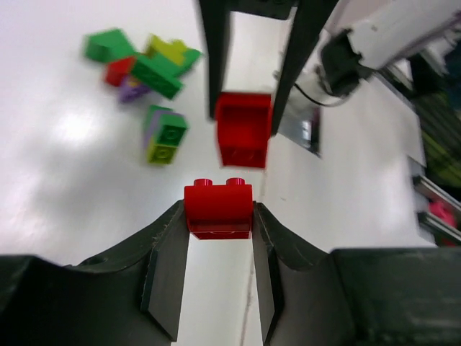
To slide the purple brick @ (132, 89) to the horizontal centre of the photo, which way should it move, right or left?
Right.
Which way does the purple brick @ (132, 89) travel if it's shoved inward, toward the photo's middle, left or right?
Right.
